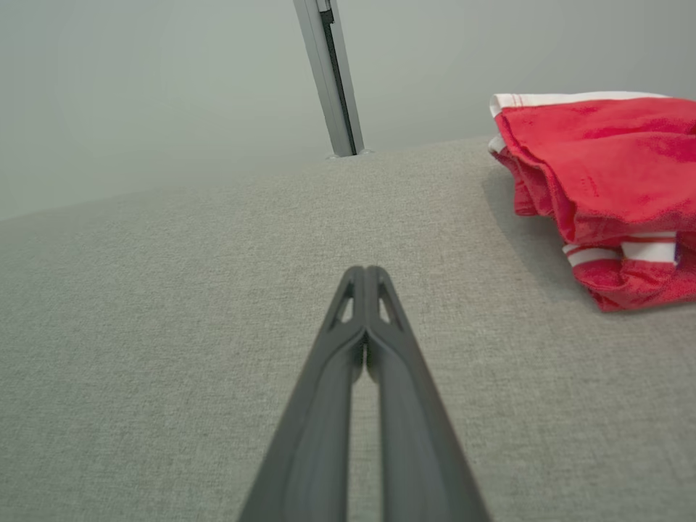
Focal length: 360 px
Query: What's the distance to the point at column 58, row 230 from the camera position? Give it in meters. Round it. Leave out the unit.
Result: 0.43
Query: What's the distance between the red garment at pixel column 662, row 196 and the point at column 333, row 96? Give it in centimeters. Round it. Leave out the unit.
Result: 58
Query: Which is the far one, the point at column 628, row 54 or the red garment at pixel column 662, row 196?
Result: point at column 628, row 54
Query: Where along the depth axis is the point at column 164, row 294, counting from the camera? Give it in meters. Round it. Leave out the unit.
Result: 0.27
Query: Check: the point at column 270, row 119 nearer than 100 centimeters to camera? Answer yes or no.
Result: yes
